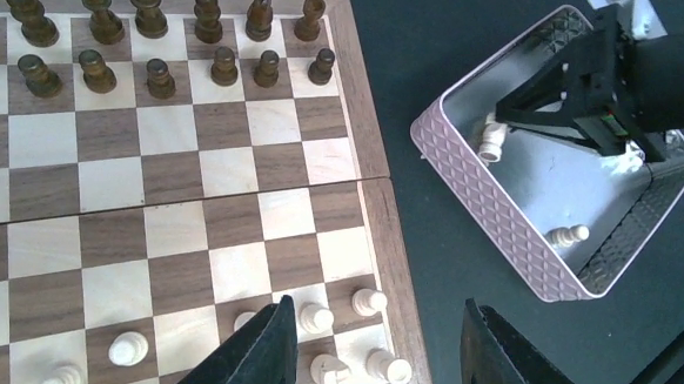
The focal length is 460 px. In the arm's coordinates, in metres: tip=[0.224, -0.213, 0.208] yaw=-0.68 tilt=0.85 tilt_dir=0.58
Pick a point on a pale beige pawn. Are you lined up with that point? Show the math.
Pale beige pawn: pixel (382, 365)
Spot straight below the gripper: (274, 333)
Error right in the picture ≈ 0.055 m
Error up in the picture ≈ -0.016 m
Picture right, in the arm's axes = (cos(yaw), sin(yaw)) = (cos(-0.68), sin(-0.68)) = (0.778, -0.629)
Picture up, in the arm's axes = (-sin(yaw), cos(yaw)) = (0.629, 0.778)
Move = error right * picture right + error up * picture up = 0.055 * (0.778, -0.629) + (-0.016) * (0.629, 0.778) = (0.033, -0.047) m
Target = tip + move = (0.224, -0.213) + (0.033, -0.047) = (0.257, -0.260) m
Distance to move = sqrt(0.033^2 + (-0.047)^2) = 0.057 m
Lined up (within 0.02 m)? 0.057 >= 0.02, so no
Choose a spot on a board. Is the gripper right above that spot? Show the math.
Board: pixel (160, 219)
Spot straight below the gripper: (274, 333)
Error right in the picture ≈ -0.067 m
Error up in the picture ≈ 0.058 m
Picture right, in the arm's axes = (cos(yaw), sin(yaw)) = (cos(-0.68), sin(-0.68)) = (0.778, -0.629)
Picture up, in the arm's axes = (-sin(yaw), cos(yaw)) = (0.629, 0.778)
Move = error right * picture right + error up * picture up = -0.067 * (0.778, -0.629) + 0.058 * (0.629, 0.778) = (-0.016, 0.087) m
Target = tip + move = (0.224, -0.213) + (-0.016, 0.087) = (0.208, -0.126) m
Distance to move = sqrt((-0.016)^2 + 0.087^2) = 0.088 m
Lined up (within 0.02 m)? 0.088 >= 0.02, so no
